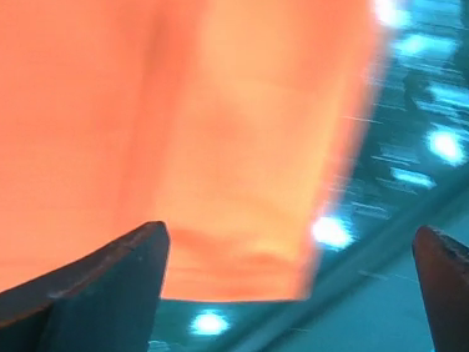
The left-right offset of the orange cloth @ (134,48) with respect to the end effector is 7.2cm to the left.
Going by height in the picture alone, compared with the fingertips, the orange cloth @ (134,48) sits higher.
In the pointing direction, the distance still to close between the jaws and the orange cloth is 10.1cm.
